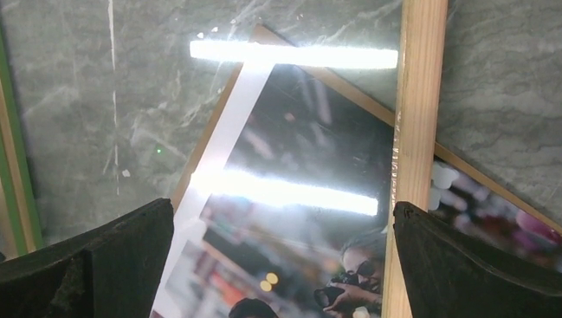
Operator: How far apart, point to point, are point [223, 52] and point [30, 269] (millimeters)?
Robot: 178 millimeters
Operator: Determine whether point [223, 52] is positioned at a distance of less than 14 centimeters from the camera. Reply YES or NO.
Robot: NO
